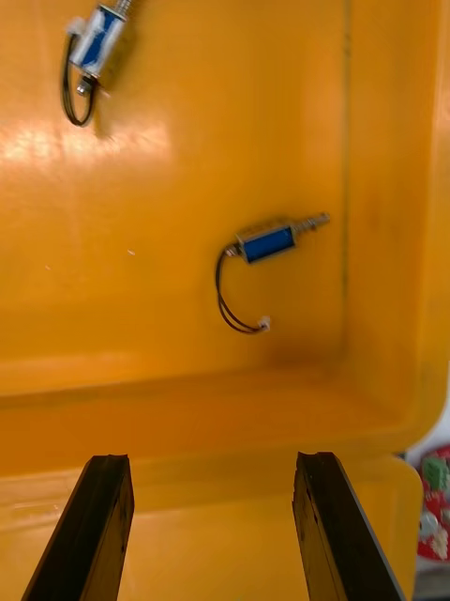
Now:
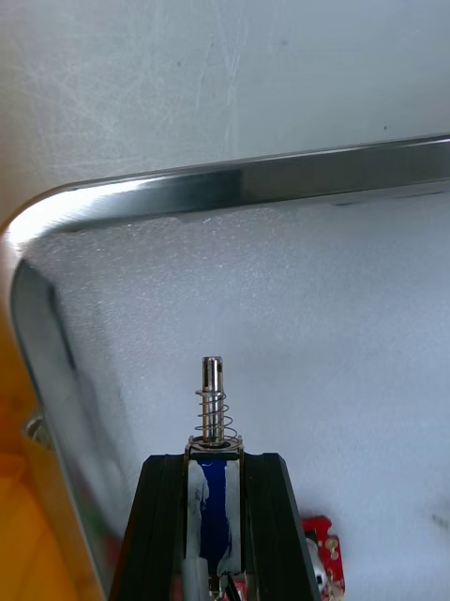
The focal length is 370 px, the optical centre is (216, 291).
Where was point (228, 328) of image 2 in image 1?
out of view
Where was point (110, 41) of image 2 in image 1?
out of view
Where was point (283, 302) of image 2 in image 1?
out of view
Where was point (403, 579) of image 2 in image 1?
out of view
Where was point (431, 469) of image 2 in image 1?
out of view
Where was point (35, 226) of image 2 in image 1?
out of view
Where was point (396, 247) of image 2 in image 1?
out of view
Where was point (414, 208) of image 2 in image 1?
out of view
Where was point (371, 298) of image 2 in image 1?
out of view
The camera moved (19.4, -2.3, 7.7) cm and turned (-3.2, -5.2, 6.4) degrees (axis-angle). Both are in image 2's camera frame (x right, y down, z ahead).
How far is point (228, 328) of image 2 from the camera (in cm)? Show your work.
Match in image 1: out of view, so can't triangulate
Depth by eye: about 14.3 cm
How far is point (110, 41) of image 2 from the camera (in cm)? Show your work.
Match in image 1: out of view, so can't triangulate
Depth by eye: about 11.5 cm
